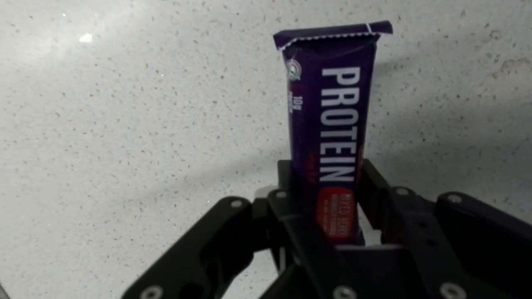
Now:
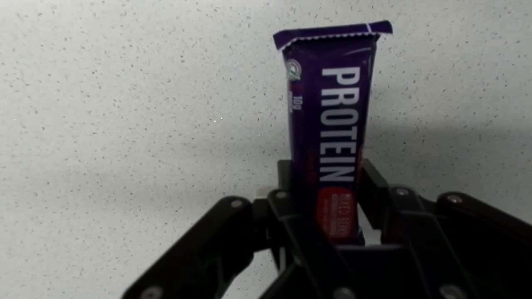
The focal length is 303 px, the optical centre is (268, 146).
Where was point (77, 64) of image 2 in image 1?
out of view
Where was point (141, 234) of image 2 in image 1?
[190, 130]
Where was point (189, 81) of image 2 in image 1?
out of view
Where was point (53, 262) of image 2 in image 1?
[108, 202]
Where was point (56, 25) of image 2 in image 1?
out of view
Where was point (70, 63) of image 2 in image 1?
out of view
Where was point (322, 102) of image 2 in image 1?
moved
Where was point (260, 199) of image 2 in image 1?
on the gripper
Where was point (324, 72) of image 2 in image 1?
moved
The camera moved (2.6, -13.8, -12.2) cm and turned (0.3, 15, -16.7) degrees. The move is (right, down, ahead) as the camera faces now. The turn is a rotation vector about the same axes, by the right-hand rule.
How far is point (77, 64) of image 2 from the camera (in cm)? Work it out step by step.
Same point in image 1: out of view, so can't triangulate
Depth by eye ~ 28.9 cm
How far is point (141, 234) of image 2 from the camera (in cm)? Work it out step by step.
Same point in image 1: (190, 130)
Lens distortion: small
With the camera's turn undone = (190, 130) rotated by (-0.3, -15, 16.7) degrees = (107, 93)
Disparity in y = 93 - 234 = -141 px
Pixels from centre = 93 - 146 = -53 px
Depth = (focal length * move down - pixels from centre * move ahead) / disparity = (303 * (-13.8) - (-53) * (-12.2)) / (-141) = (-4181.4 - 646.6) / (-141) = -4828 / (-141) = 34.2 cm
